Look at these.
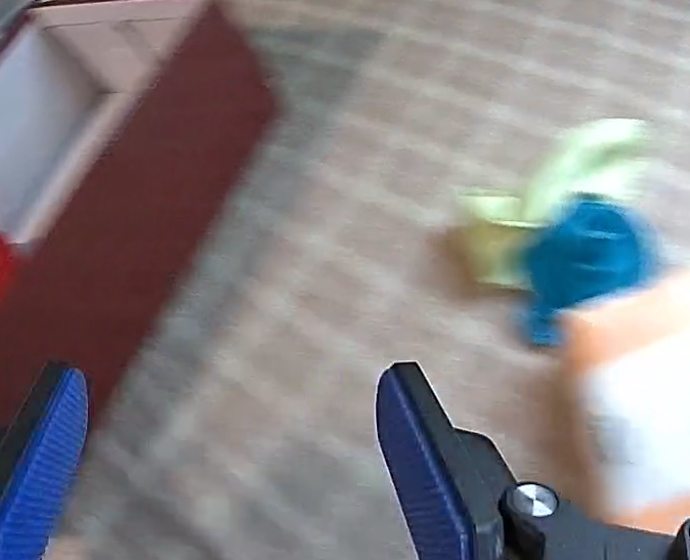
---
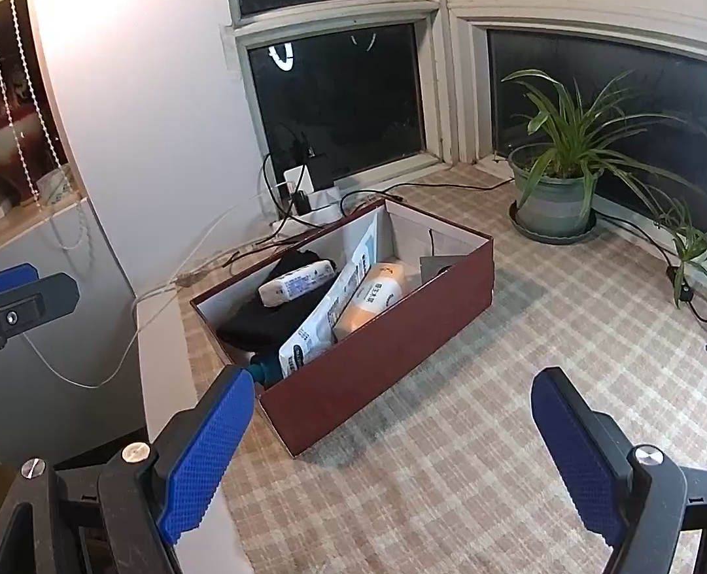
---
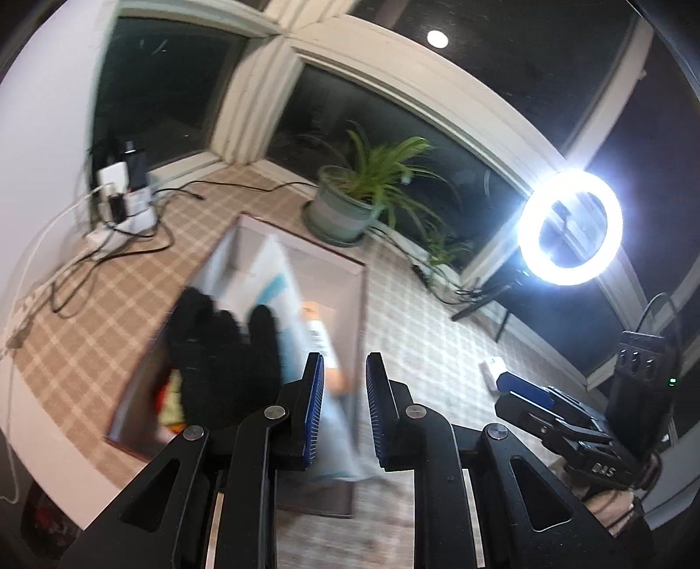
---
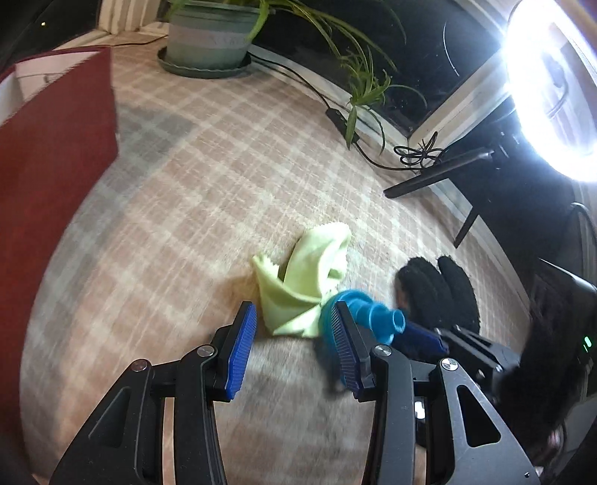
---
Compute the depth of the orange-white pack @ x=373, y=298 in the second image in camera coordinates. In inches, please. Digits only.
15.9
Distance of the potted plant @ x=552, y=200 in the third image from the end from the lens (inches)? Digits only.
20.6
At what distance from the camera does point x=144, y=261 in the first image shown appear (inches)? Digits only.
12.5
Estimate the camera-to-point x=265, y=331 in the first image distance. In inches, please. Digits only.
12.7
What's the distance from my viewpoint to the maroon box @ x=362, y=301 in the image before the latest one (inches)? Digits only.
12.4
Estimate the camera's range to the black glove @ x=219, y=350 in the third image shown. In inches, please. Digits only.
8.0
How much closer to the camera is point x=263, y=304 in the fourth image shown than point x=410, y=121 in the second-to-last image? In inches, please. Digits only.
14.6
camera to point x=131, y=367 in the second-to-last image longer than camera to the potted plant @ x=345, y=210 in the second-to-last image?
no
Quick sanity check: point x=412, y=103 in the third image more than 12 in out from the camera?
yes
